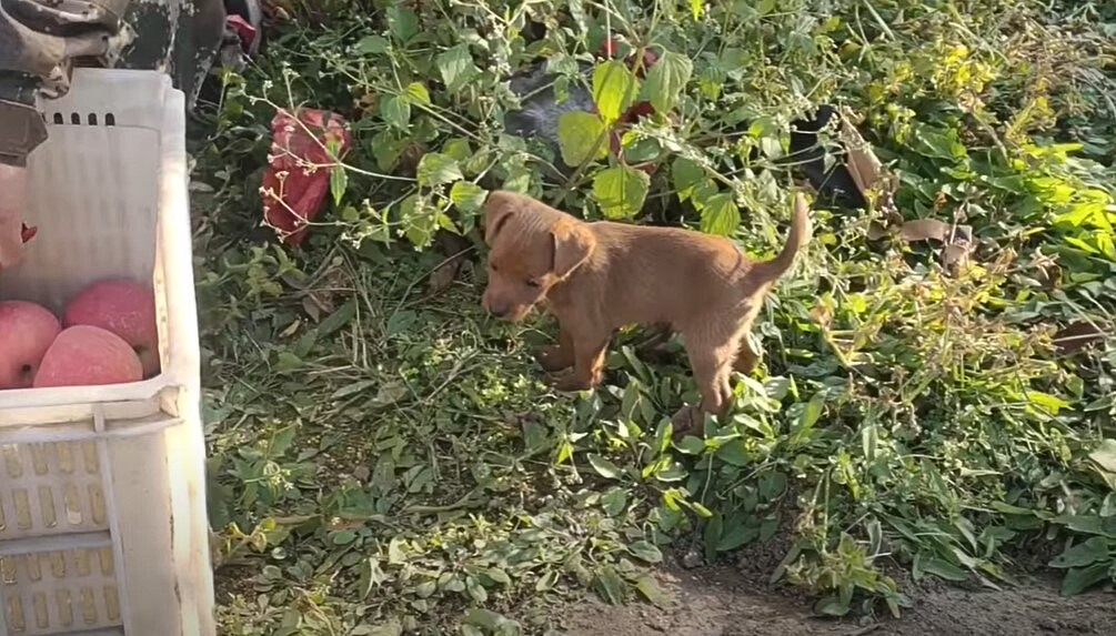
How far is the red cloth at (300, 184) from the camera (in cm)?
293.6
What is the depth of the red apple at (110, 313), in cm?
216.2
